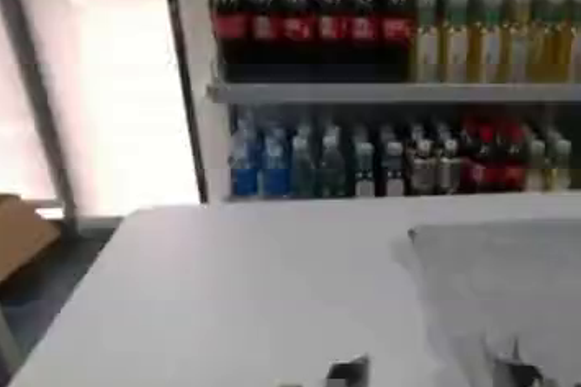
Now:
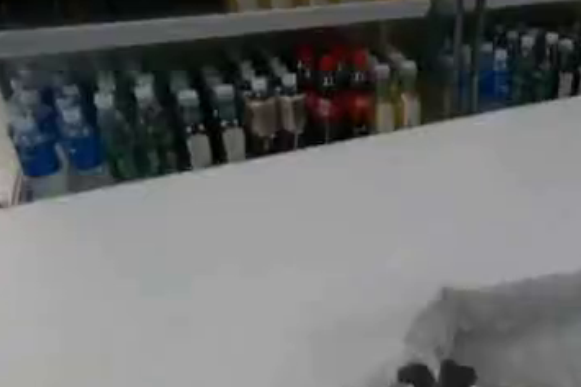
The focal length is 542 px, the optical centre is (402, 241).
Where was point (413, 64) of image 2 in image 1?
[568, 143]
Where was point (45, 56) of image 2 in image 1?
[266, 105]
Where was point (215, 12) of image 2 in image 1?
[400, 82]
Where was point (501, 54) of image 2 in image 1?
out of view
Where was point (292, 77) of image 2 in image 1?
[453, 142]
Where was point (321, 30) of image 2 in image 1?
[489, 105]
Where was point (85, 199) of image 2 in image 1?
[273, 207]
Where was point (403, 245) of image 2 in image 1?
[479, 275]
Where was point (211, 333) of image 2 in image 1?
[325, 303]
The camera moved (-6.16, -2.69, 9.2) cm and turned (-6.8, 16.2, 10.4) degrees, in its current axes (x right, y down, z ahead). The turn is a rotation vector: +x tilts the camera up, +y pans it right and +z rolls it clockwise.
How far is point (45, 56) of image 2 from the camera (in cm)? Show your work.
Match in image 1: (266, 105)
Lens distortion: small
Corrected for the turn = (266, 105) rotated by (6.8, -16.2, -10.4) degrees = (42, 58)
Parallax in x = 42 - 45 = -3 px, too small to triangulate
Depth by eye ~ 112.4 cm
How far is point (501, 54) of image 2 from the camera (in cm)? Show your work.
Match in image 1: out of view, so can't triangulate
Depth by eye ~ 135.8 cm
